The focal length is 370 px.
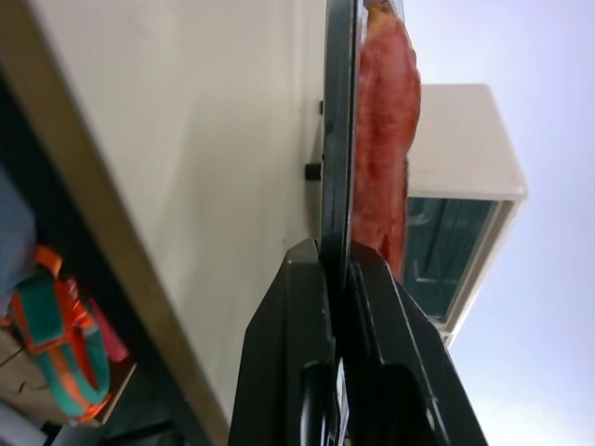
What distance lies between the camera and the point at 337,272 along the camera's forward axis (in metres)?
0.074

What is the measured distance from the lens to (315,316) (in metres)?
0.063

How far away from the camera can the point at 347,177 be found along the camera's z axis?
0.223 feet

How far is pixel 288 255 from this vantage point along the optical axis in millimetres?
76

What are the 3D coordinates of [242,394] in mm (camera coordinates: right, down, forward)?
(-9, 28, 59)

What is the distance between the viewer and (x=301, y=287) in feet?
0.221

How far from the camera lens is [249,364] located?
0.062 meters

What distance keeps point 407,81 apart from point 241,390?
99 millimetres

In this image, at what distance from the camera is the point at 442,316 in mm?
696

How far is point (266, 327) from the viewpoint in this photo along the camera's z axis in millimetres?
65

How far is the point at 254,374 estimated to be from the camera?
60 mm

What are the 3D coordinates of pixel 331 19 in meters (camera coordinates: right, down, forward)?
(0.006, -0.036, 0.063)

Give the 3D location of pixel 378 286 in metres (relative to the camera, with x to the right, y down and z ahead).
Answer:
(0.015, 0.012, 0.069)
